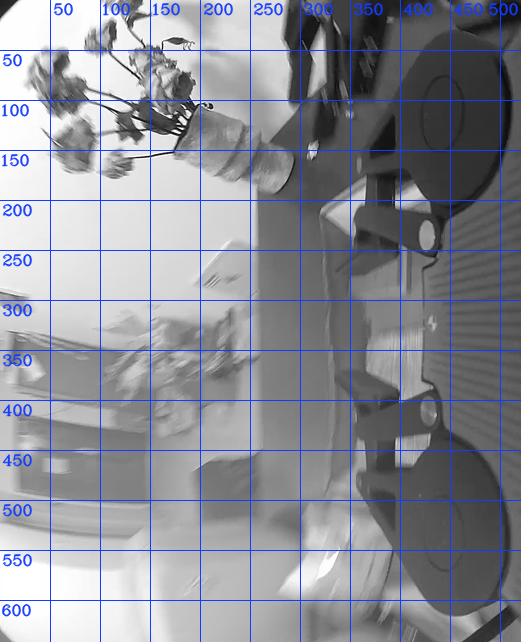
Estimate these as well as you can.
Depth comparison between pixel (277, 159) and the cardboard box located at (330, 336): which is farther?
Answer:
pixel (277, 159)
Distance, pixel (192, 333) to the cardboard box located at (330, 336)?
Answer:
1847 millimetres
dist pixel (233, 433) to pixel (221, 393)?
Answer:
324 millimetres
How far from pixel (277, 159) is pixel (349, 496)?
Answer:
602 millimetres
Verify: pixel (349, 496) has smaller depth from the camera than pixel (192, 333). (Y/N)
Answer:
Y
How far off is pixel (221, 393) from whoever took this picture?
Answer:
2047 millimetres
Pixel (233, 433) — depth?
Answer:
2079 millimetres
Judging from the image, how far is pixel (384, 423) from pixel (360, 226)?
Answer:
64 millimetres
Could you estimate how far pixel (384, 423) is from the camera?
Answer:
79 millimetres
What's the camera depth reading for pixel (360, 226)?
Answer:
96 millimetres
